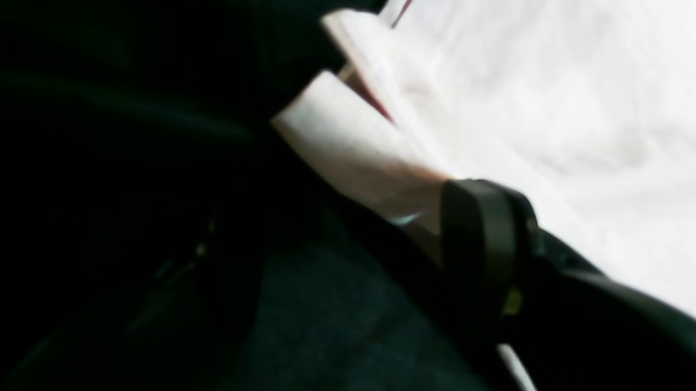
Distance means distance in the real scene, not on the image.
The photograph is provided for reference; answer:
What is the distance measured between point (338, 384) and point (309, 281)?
3.6 centimetres

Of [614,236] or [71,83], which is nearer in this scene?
[71,83]

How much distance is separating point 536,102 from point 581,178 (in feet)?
0.15

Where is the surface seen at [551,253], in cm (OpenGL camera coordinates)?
(4.2, -1.2, -7.8)

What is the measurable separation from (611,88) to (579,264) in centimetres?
19.9

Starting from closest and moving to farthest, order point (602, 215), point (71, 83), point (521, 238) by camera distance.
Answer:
1. point (521, 238)
2. point (71, 83)
3. point (602, 215)

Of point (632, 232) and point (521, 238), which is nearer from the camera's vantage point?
point (521, 238)

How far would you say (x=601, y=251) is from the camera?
179mm

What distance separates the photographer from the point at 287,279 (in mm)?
133

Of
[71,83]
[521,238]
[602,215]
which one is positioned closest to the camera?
[521,238]

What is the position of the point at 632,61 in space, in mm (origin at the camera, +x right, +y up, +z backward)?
(179, 84, -241)

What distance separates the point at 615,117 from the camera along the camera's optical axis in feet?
0.71

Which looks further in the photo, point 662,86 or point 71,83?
point 662,86

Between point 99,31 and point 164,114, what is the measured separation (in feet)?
0.12

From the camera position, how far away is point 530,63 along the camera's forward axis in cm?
20.9

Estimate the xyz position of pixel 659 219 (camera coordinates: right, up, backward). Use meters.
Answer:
(0.176, -0.014, -0.211)

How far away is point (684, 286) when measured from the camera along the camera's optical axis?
0.682ft

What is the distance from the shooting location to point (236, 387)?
119 millimetres

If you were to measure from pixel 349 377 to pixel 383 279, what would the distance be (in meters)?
0.04

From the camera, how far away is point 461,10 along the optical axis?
202 millimetres

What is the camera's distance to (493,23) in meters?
0.21

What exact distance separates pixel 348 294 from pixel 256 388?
43 mm

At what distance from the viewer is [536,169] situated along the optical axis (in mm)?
185
